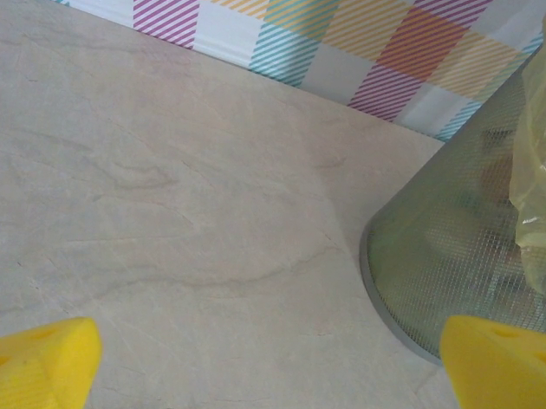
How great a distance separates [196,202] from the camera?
0.376 metres

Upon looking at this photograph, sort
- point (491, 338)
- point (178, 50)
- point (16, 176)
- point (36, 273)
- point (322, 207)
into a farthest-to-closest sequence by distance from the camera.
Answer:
point (178, 50) > point (322, 207) > point (16, 176) > point (36, 273) > point (491, 338)

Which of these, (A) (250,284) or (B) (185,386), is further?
(A) (250,284)

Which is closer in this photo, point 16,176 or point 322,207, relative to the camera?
point 16,176

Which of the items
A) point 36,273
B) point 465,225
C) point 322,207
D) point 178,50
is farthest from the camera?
point 178,50

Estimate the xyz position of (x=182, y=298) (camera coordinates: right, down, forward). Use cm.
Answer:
(-8.5, 8.9, 31.8)

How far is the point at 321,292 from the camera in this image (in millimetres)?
369

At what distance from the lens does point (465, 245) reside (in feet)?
0.872

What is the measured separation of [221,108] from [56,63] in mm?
207

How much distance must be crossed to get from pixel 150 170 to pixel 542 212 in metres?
0.347

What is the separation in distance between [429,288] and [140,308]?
260 millimetres

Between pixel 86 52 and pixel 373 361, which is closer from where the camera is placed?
pixel 373 361

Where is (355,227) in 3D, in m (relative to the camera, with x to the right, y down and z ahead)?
(0.104, 0.029, 0.432)

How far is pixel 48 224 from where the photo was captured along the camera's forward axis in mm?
312

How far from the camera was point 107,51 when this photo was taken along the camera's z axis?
44.9 centimetres

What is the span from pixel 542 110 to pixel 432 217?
124 mm

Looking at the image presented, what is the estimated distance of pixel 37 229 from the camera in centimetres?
30.7

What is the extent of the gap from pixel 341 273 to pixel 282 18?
1.138 ft

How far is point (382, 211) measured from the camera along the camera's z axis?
0.403m

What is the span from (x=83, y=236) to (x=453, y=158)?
0.342 metres

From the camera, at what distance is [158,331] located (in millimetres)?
297

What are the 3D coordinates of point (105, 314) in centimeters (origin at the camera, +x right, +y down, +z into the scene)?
(-14.5, 9.6, 28.9)

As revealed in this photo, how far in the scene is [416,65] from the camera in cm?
50.4
